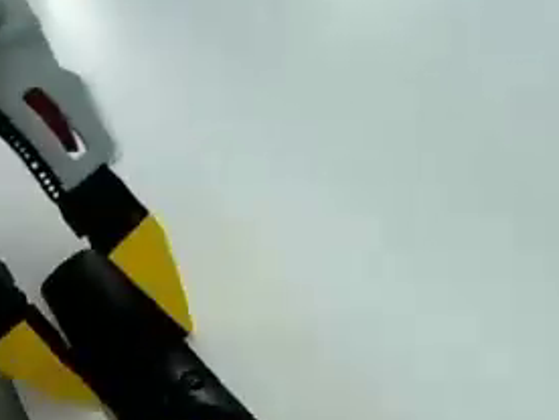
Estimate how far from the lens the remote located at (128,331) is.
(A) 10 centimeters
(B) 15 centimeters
B
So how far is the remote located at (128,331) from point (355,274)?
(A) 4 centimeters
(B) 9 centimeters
B
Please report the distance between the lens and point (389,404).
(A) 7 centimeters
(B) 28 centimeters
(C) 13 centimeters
C
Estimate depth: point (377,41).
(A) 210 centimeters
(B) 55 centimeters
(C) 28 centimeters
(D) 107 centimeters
C
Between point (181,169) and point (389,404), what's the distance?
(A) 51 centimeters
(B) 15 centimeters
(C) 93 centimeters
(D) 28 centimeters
B
